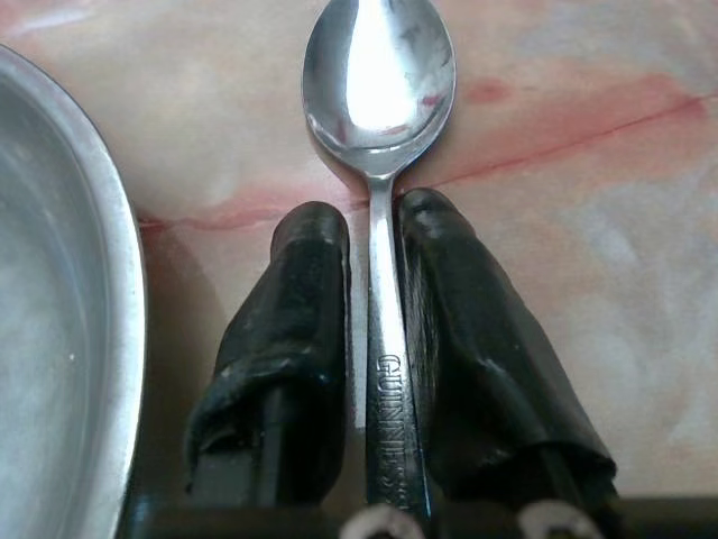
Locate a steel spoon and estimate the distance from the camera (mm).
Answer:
[379,83], 120 mm

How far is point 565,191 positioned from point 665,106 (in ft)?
0.129

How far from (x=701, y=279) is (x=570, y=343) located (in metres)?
0.033

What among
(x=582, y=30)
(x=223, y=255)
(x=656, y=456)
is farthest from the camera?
(x=582, y=30)

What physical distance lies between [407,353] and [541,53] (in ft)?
0.317

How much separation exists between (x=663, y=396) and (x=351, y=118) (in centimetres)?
9.4

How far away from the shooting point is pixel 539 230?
0.348 feet

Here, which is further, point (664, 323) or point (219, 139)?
point (219, 139)

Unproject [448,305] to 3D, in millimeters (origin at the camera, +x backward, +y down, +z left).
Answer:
(-63, 6, -13)

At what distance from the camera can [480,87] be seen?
0.400ft

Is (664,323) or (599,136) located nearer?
(664,323)

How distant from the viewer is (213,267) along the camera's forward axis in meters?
0.103

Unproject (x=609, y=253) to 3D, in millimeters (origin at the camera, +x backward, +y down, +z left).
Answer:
(-104, -1, -58)

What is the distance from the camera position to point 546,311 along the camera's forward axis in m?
0.097

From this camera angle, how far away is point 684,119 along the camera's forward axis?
0.383 feet

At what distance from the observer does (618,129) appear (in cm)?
11.8

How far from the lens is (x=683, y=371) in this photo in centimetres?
9.0

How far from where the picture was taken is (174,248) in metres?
0.105
